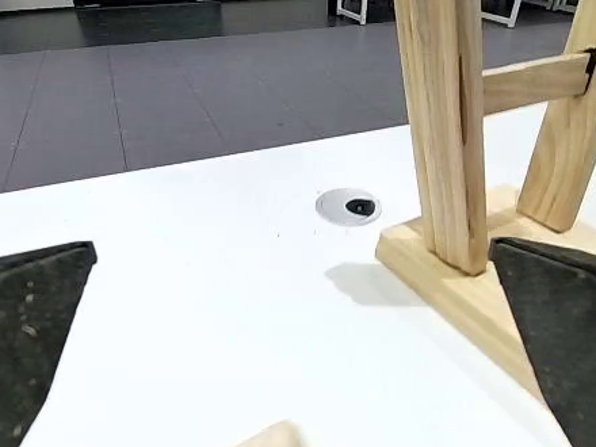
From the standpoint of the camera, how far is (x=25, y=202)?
0.359 m

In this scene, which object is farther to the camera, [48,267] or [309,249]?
[309,249]

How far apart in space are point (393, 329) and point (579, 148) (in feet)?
0.567

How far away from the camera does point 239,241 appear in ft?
1.029

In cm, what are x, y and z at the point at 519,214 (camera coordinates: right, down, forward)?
(17.1, -0.7, 30.9)

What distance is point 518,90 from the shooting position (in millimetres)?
233

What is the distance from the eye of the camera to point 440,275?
0.252 m

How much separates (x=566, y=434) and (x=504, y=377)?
0.169 m

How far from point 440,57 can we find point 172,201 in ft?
0.821

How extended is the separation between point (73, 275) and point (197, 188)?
0.293m

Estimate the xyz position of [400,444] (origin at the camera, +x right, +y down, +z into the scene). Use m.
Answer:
(0.048, 0.105, 0.187)

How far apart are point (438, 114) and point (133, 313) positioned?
21.1 cm

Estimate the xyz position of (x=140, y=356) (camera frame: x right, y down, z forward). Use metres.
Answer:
(-0.088, 0.075, 0.230)

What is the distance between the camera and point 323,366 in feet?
0.733

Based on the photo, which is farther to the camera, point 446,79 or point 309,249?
point 309,249

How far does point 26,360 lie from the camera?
0.243ft

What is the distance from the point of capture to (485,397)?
0.206m

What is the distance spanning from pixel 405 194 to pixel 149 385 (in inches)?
10.10

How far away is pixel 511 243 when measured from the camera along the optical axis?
3.39 inches

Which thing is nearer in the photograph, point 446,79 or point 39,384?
point 39,384

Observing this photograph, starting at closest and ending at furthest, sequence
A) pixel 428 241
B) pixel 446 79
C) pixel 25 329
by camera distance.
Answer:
pixel 25 329 → pixel 446 79 → pixel 428 241

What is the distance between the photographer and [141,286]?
27.6 centimetres

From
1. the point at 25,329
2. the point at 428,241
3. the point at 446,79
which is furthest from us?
the point at 428,241
